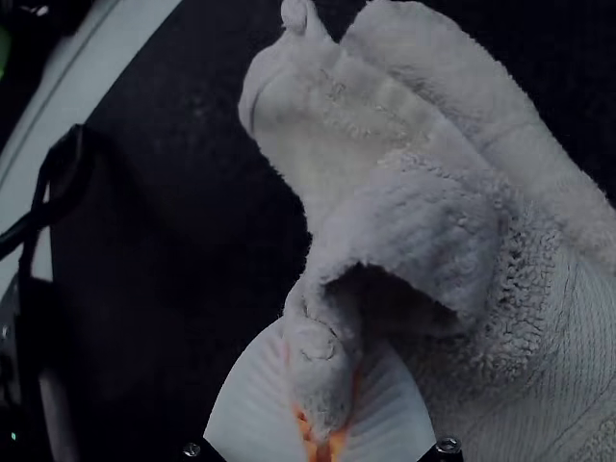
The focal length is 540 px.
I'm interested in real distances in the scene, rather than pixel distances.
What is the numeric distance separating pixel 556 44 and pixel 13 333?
0.383m

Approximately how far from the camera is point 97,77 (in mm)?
486

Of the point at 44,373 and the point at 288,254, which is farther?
the point at 44,373

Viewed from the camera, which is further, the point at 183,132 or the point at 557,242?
the point at 183,132

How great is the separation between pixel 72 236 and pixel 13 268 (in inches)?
8.17

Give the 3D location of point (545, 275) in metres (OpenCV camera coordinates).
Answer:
(0.056, 0.008, 0.118)

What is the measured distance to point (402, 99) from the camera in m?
0.135

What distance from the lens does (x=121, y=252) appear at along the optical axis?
32.2cm

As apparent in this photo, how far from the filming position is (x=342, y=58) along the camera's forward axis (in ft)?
0.453

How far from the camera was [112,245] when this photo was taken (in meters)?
0.333

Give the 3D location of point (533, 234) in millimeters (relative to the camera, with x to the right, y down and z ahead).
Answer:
(54, -2, 122)

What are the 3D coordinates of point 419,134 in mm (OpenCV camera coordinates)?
(27, -28, 133)

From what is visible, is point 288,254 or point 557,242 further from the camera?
point 288,254

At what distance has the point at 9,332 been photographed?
0.335m

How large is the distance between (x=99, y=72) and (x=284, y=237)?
0.373 meters

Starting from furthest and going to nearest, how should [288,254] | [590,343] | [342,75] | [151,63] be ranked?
[151,63] > [288,254] > [342,75] > [590,343]

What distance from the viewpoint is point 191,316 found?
26.1 cm

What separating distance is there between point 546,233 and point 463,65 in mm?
62

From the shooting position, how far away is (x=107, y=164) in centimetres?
36.9

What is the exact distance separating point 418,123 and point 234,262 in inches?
5.45

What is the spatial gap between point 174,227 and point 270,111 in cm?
15.4

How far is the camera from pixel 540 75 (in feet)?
0.557

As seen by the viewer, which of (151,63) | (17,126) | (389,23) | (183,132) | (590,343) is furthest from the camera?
(17,126)
